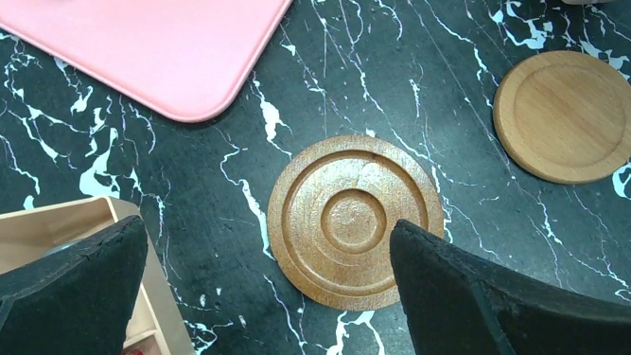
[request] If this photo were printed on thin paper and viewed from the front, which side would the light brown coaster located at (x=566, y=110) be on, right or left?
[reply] right
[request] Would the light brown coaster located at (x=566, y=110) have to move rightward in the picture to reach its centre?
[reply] no
